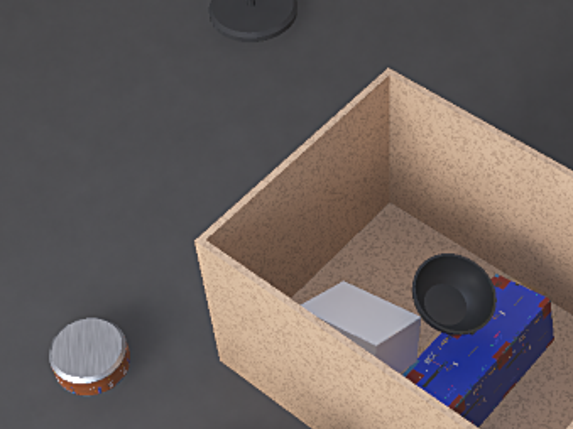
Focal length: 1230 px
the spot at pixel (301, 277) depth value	1.40 m
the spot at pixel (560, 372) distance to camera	1.32 m
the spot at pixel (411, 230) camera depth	1.46 m
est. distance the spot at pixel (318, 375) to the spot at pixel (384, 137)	0.32 m
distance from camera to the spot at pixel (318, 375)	1.20 m
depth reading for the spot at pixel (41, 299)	1.44 m
